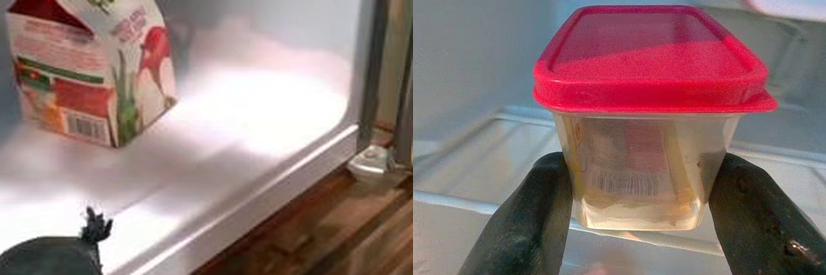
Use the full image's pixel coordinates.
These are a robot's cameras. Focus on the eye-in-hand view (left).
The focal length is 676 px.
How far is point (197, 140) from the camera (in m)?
0.39
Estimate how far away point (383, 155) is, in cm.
43.6
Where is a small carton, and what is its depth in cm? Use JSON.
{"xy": [87, 33], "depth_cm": 33.4}
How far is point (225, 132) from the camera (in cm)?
40.0
